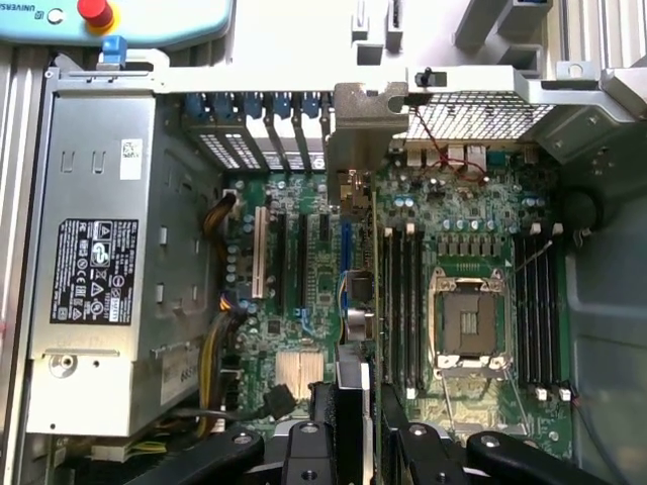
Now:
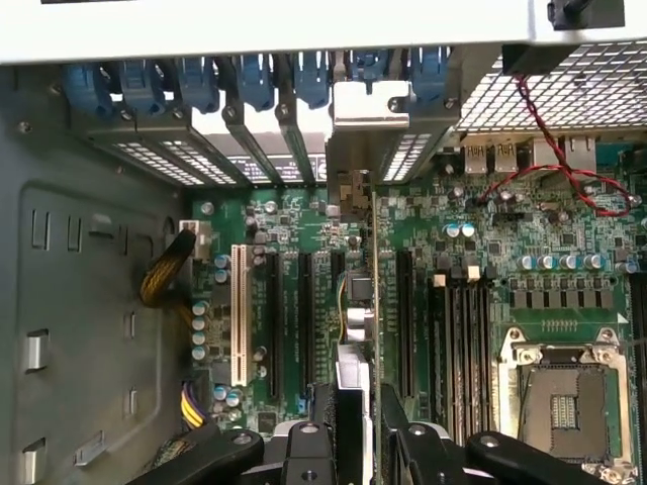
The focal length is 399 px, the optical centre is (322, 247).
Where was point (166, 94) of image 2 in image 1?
[234, 109]
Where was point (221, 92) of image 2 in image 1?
[263, 108]
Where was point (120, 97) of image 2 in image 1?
[209, 109]
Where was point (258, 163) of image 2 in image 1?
[277, 154]
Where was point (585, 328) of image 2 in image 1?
[484, 269]
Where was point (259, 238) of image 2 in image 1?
[273, 205]
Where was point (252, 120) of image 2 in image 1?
[278, 126]
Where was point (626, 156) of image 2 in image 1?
[512, 159]
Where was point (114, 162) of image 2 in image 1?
[195, 147]
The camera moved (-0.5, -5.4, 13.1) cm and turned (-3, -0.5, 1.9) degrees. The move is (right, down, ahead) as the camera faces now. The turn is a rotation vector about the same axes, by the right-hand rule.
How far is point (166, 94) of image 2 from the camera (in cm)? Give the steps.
In image 1: (234, 109)
Lens distortion: small
Corrected for the turn = (234, 109) rotated by (3, 0.5, -1.9) degrees = (231, 88)
Parallax in x = 231 - 166 = 65 px
Pixels from centre = 231 - 322 = -91 px
Depth = (focal length * move right - pixels from centre * move ahead) / parallax = (399 * (-0.5) - (-91) * 13.1) / 65 = (-199.5 - (-1192.1)) / 65 = 992.6 / 65 = 15.3 cm
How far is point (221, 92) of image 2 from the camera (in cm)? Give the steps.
In image 1: (263, 108)
Lens distortion: small
Corrected for the turn = (263, 108) rotated by (3, 0.5, -1.9) degrees = (260, 86)
Parallax in x = 260 - 221 = 39 px
Pixels from centre = 260 - 322 = -62 px
Depth = (focal length * move right - pixels from centre * move ahead) / parallax = (399 * (-0.5) - (-62) * 13.1) / 39 = (-199.5 - (-812.2)) / 39 = 612.7 / 39 = 15.7 cm
